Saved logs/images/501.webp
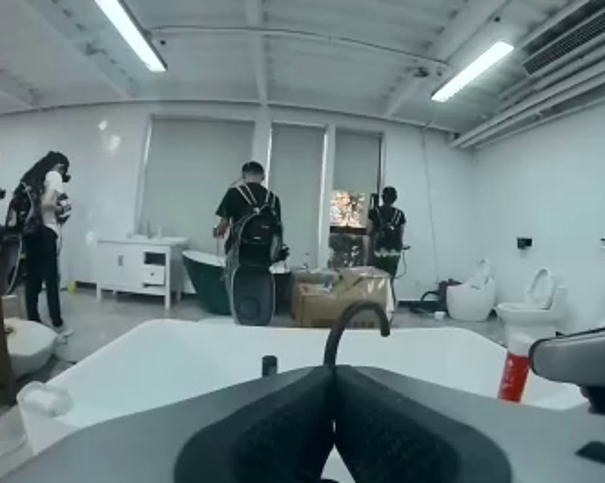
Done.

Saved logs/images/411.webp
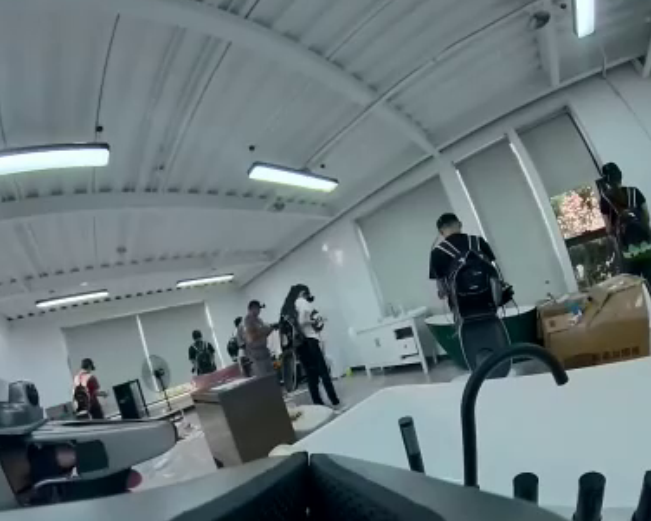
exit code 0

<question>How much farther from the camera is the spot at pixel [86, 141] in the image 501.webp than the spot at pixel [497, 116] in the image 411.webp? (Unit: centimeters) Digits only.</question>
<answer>90</answer>
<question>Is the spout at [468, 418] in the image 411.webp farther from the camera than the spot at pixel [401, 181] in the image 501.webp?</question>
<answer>no</answer>
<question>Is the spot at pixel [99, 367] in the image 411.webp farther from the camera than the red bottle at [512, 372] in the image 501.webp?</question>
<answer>yes</answer>
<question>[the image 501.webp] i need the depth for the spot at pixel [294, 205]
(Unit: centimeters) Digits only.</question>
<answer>573</answer>
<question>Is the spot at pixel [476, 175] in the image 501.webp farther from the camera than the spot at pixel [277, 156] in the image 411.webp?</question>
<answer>yes</answer>
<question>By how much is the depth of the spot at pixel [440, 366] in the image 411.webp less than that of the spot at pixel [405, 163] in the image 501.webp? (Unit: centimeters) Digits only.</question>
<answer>96</answer>
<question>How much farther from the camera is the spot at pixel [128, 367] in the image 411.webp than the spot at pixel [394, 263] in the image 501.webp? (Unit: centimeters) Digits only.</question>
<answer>71</answer>
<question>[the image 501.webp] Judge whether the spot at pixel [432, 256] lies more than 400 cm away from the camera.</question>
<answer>yes</answer>
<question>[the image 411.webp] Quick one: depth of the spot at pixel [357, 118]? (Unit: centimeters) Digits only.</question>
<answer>364</answer>
